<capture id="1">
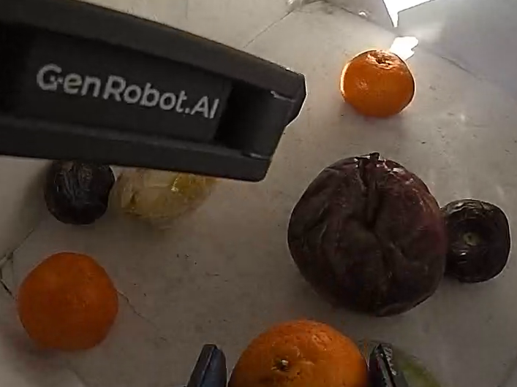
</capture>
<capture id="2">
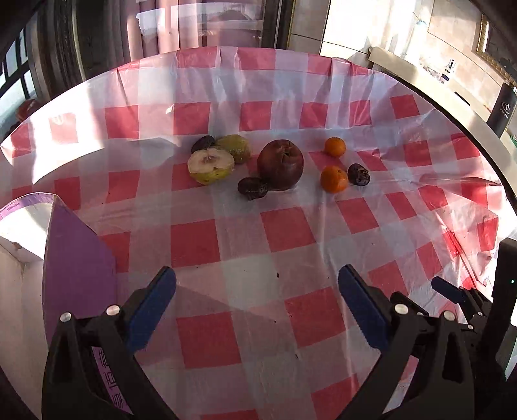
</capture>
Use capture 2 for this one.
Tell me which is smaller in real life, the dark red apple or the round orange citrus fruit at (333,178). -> the round orange citrus fruit
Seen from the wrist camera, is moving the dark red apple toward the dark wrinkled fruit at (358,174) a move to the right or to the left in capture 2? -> right
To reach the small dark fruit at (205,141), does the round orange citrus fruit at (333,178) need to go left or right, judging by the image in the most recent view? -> left
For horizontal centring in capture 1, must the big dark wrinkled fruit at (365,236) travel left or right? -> left
